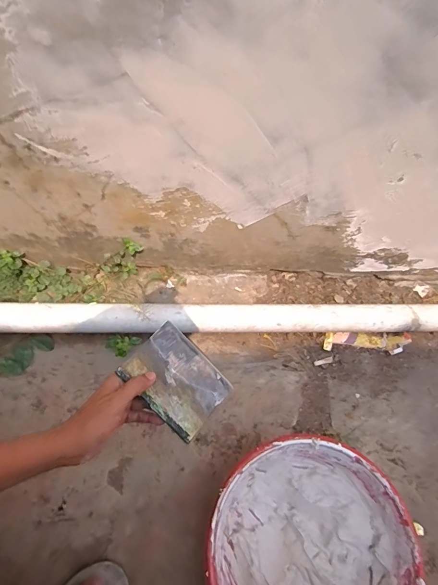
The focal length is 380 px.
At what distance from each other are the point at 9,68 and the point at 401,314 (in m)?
0.633

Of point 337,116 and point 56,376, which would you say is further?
point 56,376

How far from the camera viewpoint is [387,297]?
0.717m

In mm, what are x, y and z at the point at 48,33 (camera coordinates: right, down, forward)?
(-158, -240, 350)

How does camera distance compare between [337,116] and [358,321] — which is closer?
[337,116]

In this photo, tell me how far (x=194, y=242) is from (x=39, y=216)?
0.795ft

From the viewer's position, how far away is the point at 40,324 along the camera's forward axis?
1.902 feet

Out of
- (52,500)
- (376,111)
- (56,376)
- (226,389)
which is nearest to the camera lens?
(376,111)

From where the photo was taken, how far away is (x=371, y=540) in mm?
512

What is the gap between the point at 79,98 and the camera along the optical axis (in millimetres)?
404

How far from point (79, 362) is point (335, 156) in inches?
20.30

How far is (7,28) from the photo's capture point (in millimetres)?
346

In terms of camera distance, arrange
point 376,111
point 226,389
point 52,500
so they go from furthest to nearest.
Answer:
1. point 52,500
2. point 226,389
3. point 376,111

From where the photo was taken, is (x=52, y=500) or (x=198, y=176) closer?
(x=198, y=176)

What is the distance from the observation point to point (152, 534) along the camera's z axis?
1.772 ft

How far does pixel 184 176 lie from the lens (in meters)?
0.500

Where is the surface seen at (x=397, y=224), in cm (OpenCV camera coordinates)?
(27.8, -10.5, 58.6)

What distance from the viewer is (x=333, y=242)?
2.060ft

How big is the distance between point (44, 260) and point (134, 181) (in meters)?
0.284

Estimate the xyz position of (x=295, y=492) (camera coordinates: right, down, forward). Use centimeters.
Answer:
(11.0, 28.9, 54.4)

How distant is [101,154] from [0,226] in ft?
0.800

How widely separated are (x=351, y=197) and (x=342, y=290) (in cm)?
23.2

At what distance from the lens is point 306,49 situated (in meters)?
0.358
